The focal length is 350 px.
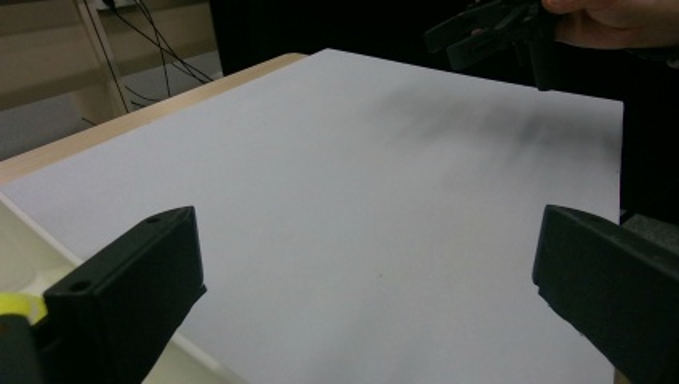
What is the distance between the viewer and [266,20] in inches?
49.80

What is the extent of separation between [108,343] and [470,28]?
1.447ft

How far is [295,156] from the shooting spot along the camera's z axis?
39.1 cm

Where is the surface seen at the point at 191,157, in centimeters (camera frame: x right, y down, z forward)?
(-16.4, -3.8, 38.3)

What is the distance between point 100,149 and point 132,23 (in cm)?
103.4

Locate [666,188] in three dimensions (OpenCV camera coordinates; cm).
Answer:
(80.4, -1.1, 84.8)

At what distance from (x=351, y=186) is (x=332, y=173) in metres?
0.030

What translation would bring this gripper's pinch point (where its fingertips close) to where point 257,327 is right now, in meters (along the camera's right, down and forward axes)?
(-0.063, 0.080, 0.111)

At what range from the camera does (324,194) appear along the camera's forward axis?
338 mm

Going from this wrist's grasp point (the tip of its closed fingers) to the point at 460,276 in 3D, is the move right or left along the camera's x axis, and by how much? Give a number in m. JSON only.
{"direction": "right", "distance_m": 0.082}

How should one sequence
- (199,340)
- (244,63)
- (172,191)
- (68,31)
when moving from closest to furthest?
1. (199,340)
2. (172,191)
3. (68,31)
4. (244,63)

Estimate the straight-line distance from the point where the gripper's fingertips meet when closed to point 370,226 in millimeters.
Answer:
193

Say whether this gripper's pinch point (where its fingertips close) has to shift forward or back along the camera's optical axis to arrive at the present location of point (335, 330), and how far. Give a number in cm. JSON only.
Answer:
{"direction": "forward", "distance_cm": 11.1}

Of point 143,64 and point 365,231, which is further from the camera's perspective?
point 143,64

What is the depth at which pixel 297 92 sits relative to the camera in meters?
0.539

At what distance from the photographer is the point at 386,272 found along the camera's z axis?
263 mm

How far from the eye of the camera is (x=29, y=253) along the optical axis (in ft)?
0.878

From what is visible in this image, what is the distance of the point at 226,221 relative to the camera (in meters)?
0.302

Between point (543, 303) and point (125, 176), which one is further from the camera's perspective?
point (125, 176)

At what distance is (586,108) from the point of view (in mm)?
530

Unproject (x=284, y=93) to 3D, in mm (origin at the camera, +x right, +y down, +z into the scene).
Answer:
(-85, -152, 534)

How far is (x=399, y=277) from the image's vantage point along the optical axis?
26.0 centimetres

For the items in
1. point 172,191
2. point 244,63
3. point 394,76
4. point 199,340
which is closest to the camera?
point 199,340

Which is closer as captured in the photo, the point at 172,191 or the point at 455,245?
the point at 455,245

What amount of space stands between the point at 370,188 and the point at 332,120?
0.152 m

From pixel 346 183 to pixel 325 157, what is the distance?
2.08 inches

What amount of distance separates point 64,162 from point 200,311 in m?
0.273
